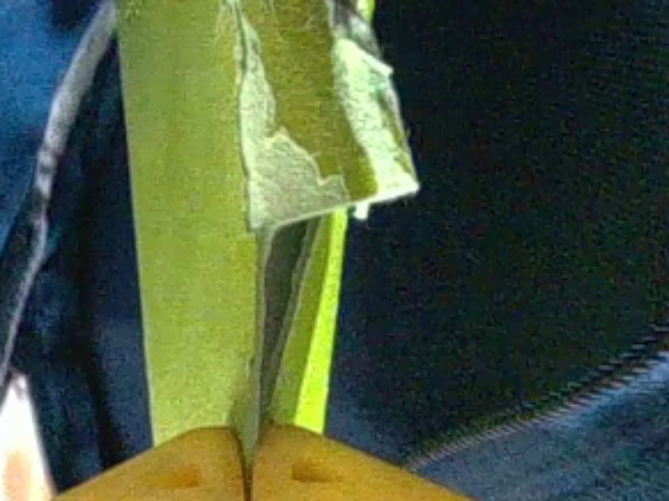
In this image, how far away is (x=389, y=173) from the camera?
0.093 meters

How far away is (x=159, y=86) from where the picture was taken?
0.113m

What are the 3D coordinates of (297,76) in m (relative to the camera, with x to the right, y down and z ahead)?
(-0.004, -0.018, 0.093)

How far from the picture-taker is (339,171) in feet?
0.303

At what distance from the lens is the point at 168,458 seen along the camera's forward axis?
85 mm

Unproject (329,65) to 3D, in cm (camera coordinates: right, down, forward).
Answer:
(-0.1, -2.0, 9.5)

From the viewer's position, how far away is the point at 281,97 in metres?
0.092

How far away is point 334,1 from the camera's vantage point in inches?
3.85

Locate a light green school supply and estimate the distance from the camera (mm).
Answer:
(189,139), 104 mm

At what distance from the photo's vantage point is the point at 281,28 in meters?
0.093

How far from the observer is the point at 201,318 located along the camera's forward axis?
0.103m
